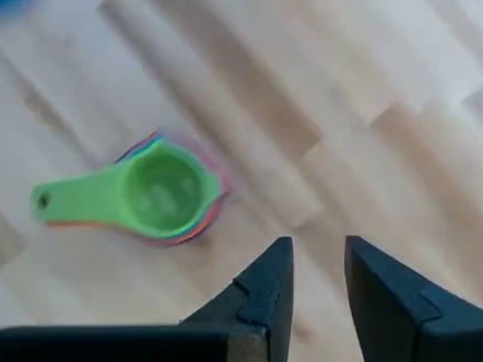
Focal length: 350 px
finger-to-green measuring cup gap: 212 millimetres
